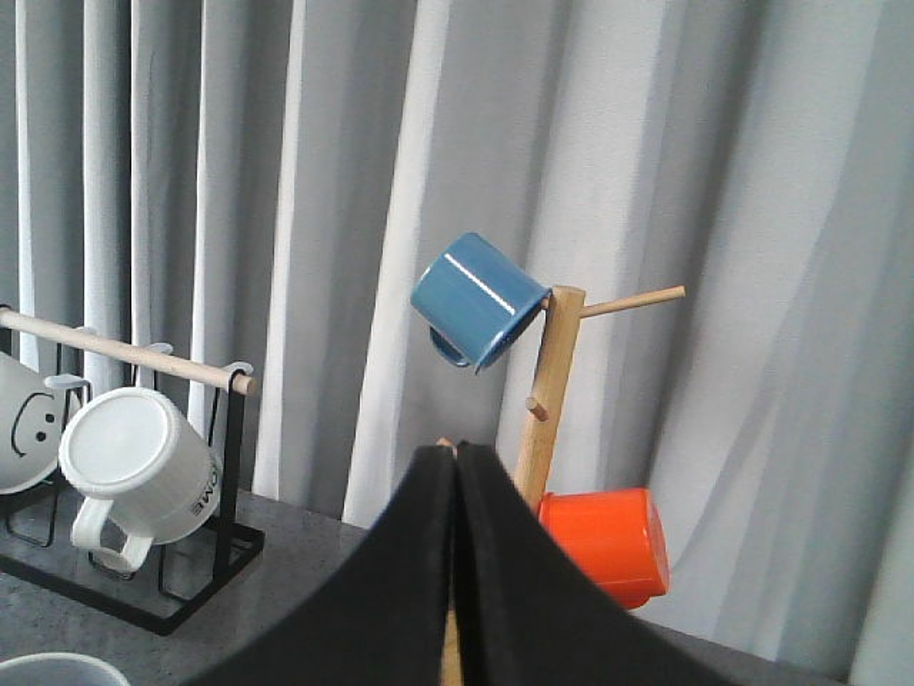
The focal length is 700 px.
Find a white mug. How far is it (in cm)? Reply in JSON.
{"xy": [147, 475], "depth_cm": 44.9}
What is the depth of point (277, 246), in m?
0.651
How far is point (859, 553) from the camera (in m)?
0.564
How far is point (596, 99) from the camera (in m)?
0.522
